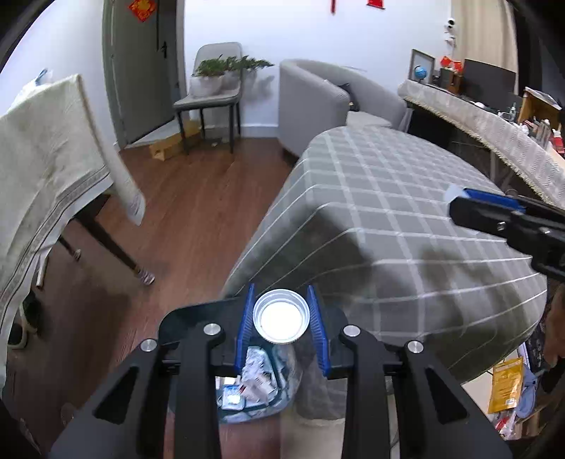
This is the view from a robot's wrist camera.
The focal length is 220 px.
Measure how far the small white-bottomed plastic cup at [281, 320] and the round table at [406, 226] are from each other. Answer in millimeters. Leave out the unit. 152
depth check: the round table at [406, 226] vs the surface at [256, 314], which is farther round table at [406, 226]
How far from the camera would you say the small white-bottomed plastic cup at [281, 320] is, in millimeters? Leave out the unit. 110
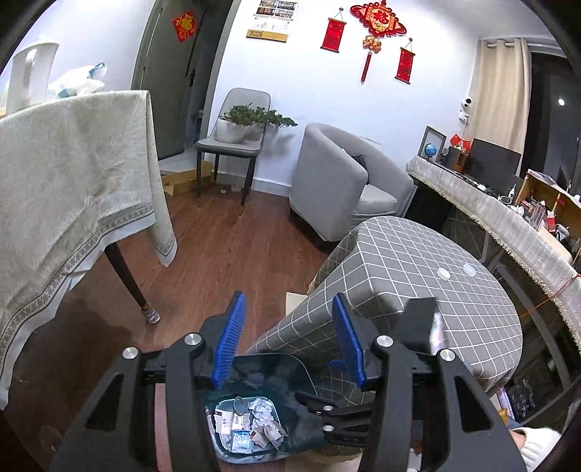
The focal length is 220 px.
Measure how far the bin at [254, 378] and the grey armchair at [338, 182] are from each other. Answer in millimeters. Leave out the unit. 930
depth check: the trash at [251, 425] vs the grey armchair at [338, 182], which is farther grey armchair
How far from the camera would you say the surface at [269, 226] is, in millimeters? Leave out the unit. 1407
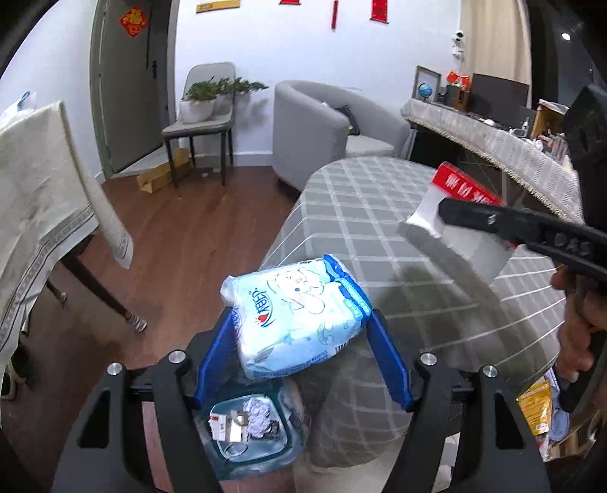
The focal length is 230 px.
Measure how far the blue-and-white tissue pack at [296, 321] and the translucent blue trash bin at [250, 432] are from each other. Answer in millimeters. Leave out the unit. 541
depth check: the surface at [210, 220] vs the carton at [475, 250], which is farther surface at [210, 220]
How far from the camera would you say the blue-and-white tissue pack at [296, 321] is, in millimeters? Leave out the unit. 100
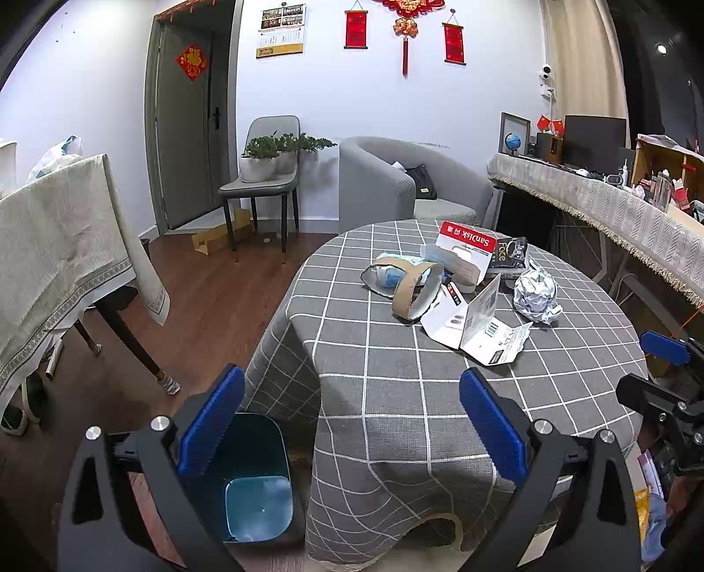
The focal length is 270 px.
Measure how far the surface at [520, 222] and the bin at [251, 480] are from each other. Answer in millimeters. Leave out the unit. 1837
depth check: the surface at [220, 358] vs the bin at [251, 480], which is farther surface at [220, 358]
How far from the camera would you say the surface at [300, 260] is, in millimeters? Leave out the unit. 1484
